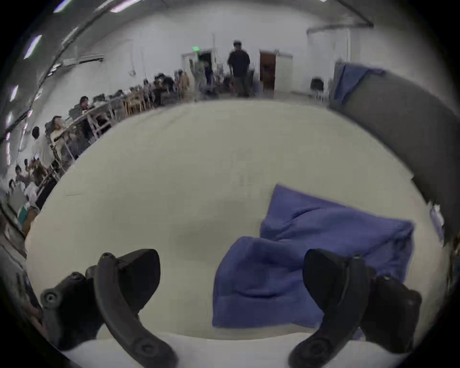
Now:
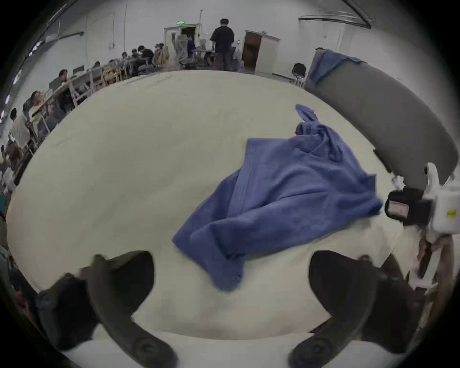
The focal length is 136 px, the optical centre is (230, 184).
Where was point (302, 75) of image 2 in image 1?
[321, 90]
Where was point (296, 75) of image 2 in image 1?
[315, 91]
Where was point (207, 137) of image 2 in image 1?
[221, 236]
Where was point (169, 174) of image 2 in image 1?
[175, 295]
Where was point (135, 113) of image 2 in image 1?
[140, 176]
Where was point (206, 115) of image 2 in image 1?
[221, 185]
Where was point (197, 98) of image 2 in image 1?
[211, 151]
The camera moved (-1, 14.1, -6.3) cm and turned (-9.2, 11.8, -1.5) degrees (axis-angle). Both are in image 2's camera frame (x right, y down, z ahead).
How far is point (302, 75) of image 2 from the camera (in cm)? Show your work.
Match in image 1: (321, 90)
Lens distortion: too large to triangulate
Estimated depth ≈ 436.5 cm
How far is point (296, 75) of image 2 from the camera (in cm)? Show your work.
Match in image 1: (315, 91)
Lens distortion: too large to triangulate
Estimated depth ≈ 451.4 cm
